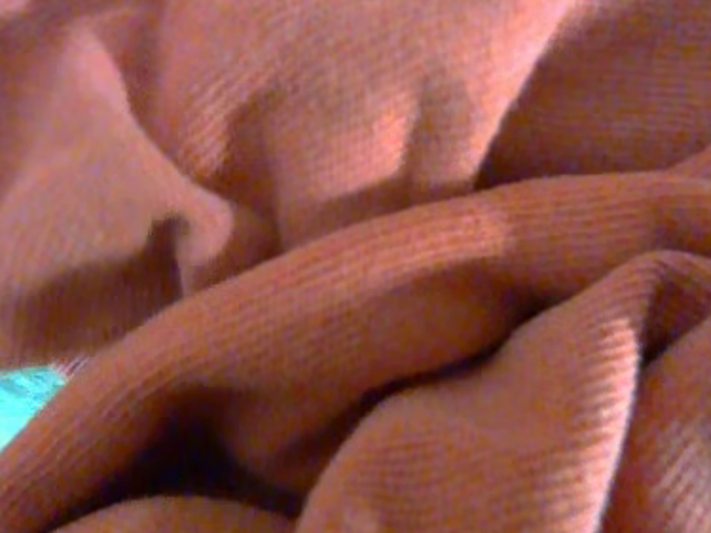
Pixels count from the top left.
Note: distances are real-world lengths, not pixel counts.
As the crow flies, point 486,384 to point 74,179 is 52 mm.
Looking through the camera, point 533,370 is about 64 mm away.
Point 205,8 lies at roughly 69 mm from the camera.
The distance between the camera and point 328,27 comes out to 67 mm.
